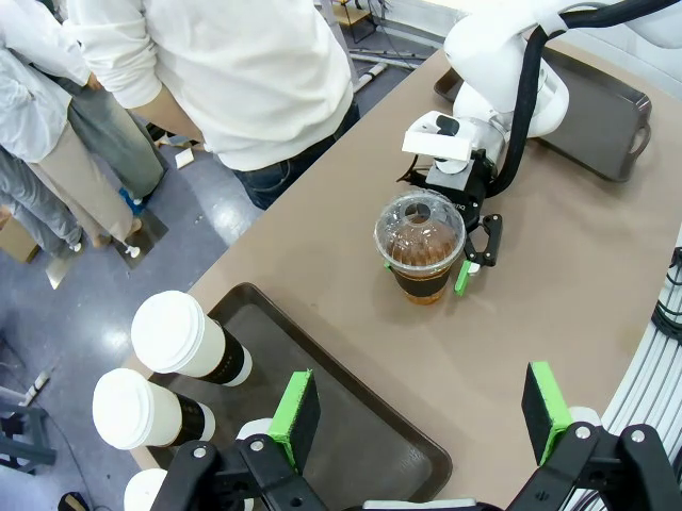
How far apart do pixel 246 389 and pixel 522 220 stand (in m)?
0.461

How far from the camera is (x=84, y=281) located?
190.0cm

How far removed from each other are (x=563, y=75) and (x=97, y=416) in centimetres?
96.0

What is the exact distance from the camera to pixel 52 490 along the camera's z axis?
134.5cm

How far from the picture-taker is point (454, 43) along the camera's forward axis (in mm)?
336

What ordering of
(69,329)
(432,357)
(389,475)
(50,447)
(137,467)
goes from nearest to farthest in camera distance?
(389,475), (432,357), (137,467), (50,447), (69,329)

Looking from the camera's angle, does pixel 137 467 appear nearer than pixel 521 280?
No

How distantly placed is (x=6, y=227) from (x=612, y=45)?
349.0 centimetres

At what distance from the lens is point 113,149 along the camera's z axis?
1682mm

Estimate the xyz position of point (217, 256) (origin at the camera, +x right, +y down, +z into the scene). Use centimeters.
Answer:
(-57.7, -2.4, 175.7)

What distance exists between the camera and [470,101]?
43.2cm

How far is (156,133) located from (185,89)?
2041 millimetres

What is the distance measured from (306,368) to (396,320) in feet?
0.444

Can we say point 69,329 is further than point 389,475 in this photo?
Yes

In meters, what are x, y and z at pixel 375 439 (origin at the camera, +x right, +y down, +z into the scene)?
(0.043, 0.217, 0.437)

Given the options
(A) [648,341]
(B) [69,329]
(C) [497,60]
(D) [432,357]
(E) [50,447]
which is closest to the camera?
(C) [497,60]

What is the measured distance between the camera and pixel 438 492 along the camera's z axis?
1.219 feet

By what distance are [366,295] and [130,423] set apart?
1.116 ft

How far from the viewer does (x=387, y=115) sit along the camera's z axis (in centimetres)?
67.6

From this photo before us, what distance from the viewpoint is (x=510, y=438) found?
401 millimetres

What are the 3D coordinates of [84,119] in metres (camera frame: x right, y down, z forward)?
(-1.199, -0.663, 1.446)

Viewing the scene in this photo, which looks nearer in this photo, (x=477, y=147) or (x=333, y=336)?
(x=477, y=147)

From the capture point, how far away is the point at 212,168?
2.038 m
